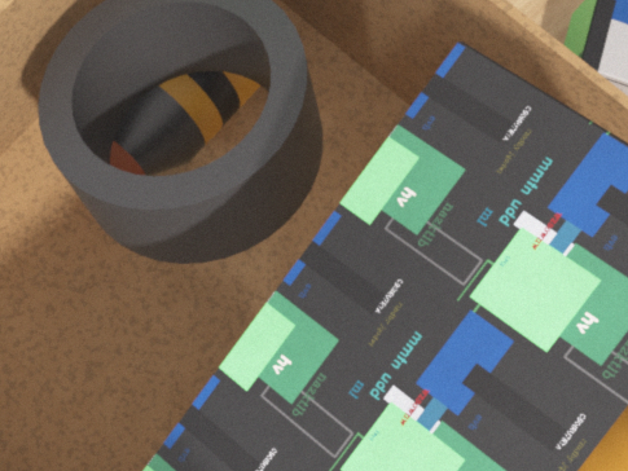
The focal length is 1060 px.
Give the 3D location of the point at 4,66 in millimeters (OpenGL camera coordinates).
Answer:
(-122, 67, -407)

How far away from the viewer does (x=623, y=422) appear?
352mm

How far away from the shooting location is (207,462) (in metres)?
0.32

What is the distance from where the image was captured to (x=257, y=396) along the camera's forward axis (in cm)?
31.6

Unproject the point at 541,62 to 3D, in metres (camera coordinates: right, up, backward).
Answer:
(0.087, 0.066, -0.412)

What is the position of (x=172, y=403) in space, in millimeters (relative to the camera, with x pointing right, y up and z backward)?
(-62, -74, -463)

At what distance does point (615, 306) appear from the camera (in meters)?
0.29

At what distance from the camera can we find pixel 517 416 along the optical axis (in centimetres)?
29.6

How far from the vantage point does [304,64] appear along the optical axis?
0.38m

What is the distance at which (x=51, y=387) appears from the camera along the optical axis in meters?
0.46

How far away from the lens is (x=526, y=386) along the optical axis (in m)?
0.30

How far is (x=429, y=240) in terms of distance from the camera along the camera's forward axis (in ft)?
1.02
